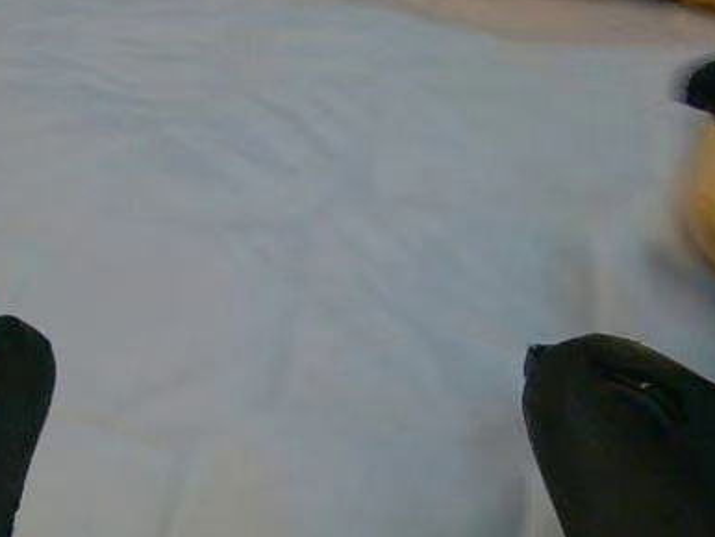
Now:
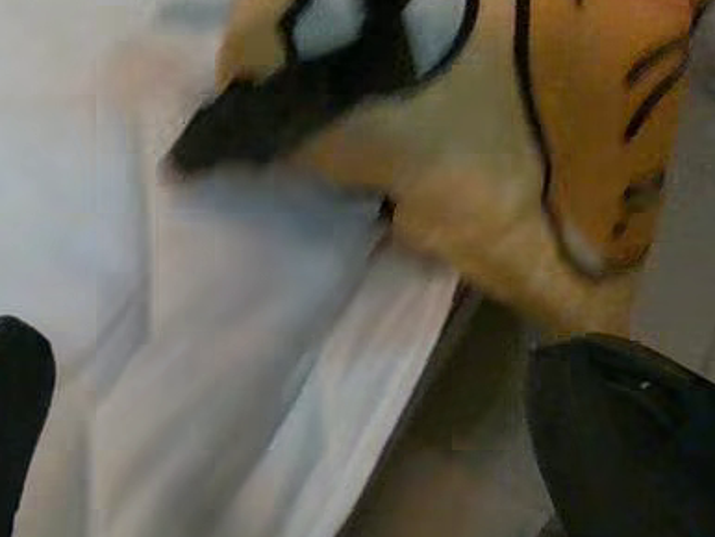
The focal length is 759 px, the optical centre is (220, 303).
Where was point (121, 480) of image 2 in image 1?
[534, 532]
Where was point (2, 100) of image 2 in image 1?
[469, 215]
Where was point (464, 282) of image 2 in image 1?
out of view
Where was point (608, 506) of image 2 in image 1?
on the gripper
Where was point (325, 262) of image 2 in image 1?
out of view
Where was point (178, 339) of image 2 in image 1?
hidden
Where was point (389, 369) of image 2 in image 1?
out of view
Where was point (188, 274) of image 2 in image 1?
hidden
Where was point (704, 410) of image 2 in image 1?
on the gripper
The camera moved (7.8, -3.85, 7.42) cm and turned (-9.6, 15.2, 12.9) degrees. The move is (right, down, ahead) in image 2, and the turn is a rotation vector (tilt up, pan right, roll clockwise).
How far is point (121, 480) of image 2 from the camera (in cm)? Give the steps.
Match in image 1: (534, 532)
Lens distortion: small
Without the rotation = (534, 532) rotated by (9.6, -15.2, -12.9) degrees = (337, 341)
Disparity in x = 337 - 121 = 216 px
Pixels from centre = 337 - 220 = 117 px
Depth = (focal length * move right - pixels from centre * move ahead) / disparity = (759 * 7.8 - 117 * 7.42) / 216 = (5920.2 - 868.14) / 216 = 5052.06 / 216 = 23.4 cm
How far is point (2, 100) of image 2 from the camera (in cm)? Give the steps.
Match in image 1: (469, 215)
Lens distortion: small
Without the rotation = (469, 215) rotated by (9.6, -15.2, -12.9) degrees = (226, 59)
Disparity in x = 226 - 2 = 224 px
Pixels from centre = 226 - 220 = 6 px
Depth = (focal length * move right - pixels from centre * move ahead) / disparity = (759 * 7.8 - 6 * 7.42) / 224 = (5920.2 - 44.52) / 224 = 5875.68 / 224 = 26.2 cm
